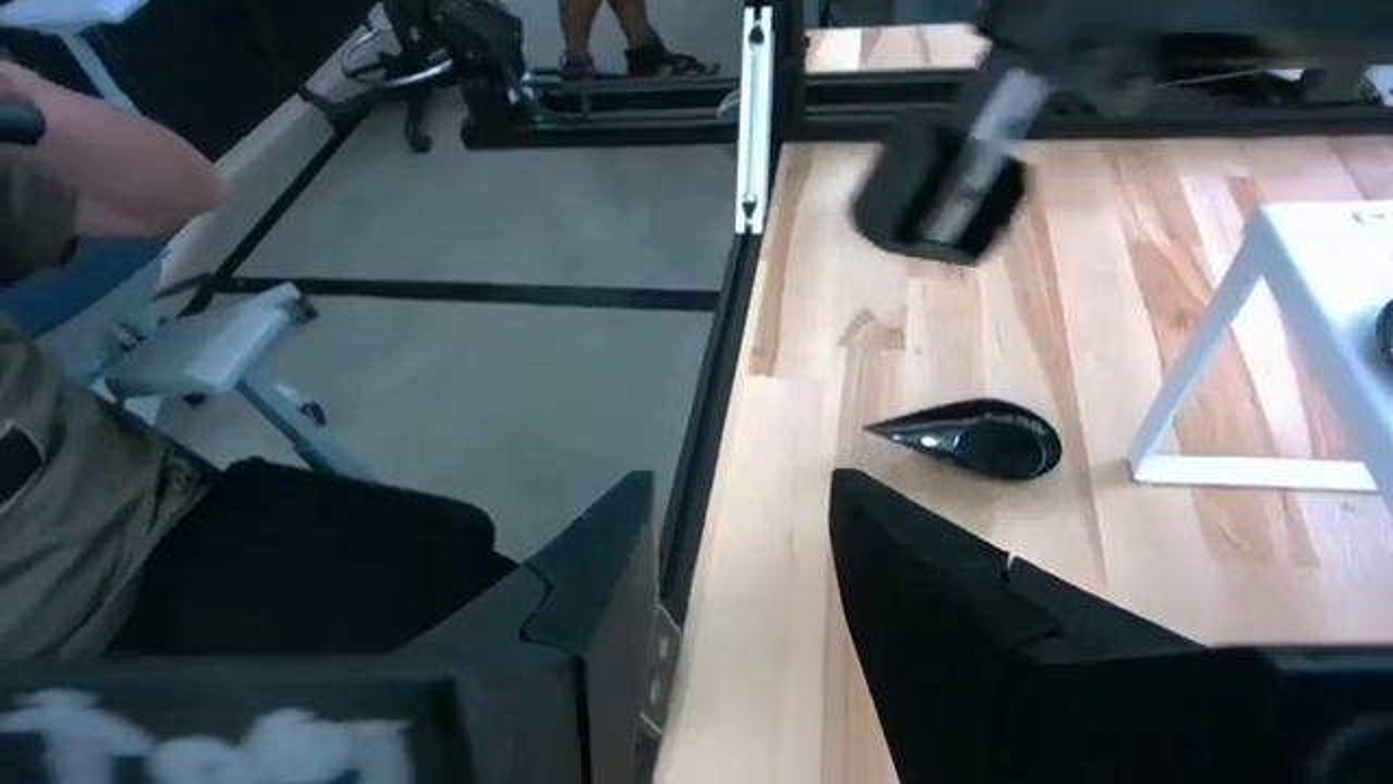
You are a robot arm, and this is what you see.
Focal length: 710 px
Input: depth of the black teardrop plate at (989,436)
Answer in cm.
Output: ~35.1 cm
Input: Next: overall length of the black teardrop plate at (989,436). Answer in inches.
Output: ~3.0 in
